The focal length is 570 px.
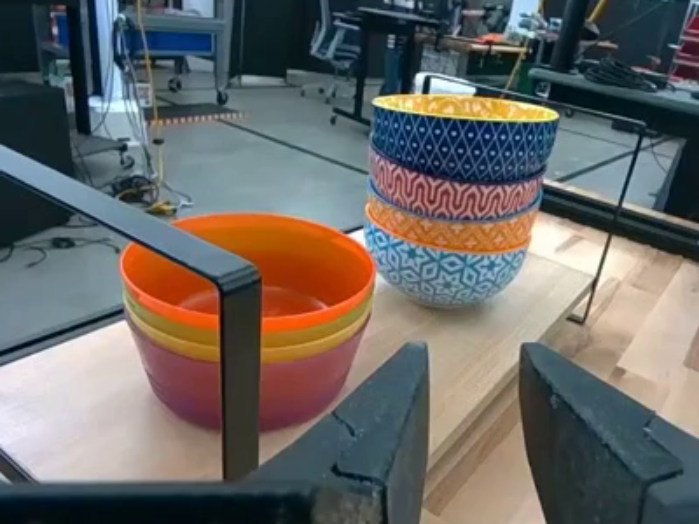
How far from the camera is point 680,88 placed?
1156mm

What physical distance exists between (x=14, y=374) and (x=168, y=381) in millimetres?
111

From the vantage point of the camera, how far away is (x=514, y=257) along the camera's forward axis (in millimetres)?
368

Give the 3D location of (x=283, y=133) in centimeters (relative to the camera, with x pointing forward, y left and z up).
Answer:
(468.6, 50.8, 103.3)

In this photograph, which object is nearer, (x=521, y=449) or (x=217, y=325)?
(x=217, y=325)

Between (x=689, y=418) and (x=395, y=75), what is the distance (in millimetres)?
4998

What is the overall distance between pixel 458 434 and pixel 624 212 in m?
0.585

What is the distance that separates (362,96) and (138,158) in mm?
2356

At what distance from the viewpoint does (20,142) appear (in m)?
2.344

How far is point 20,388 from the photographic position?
1.040 feet

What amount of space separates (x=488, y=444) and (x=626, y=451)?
314 mm

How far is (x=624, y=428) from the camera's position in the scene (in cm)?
6.6

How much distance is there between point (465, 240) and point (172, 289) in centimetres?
16.9

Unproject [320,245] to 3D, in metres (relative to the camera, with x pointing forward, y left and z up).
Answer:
(0.325, 0.015, 0.009)

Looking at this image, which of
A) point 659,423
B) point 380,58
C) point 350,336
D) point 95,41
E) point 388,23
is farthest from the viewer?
point 380,58

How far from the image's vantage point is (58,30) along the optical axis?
3608 mm

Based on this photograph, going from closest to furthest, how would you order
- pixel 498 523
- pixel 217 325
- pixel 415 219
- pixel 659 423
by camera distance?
pixel 659 423 → pixel 217 325 → pixel 498 523 → pixel 415 219

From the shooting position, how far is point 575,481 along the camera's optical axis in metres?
0.073

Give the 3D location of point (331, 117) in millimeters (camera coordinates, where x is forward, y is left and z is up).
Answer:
(5368, 151, 1343)

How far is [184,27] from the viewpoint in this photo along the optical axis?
4674mm

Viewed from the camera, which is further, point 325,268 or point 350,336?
point 325,268

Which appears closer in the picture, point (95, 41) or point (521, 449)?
point (521, 449)

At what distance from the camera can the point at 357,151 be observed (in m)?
4.445
